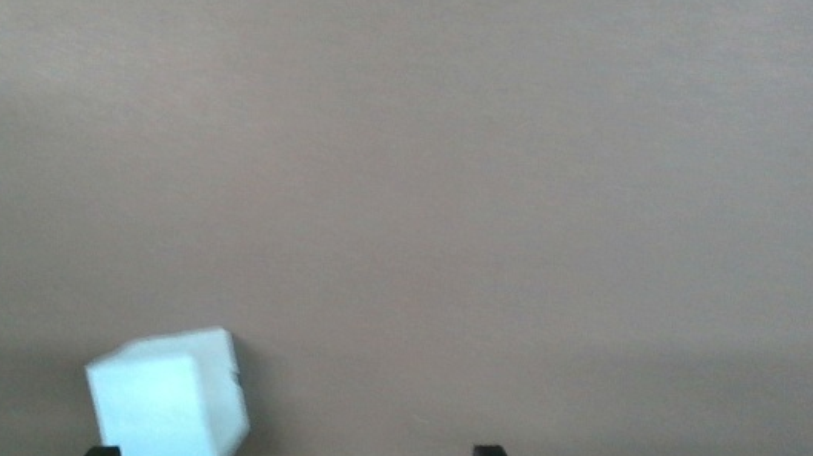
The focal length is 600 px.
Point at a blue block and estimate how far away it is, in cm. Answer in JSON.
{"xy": [165, 392], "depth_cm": 29.5}
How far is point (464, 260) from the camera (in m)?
0.339
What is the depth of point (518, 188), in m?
0.332
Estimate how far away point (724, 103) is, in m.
0.317
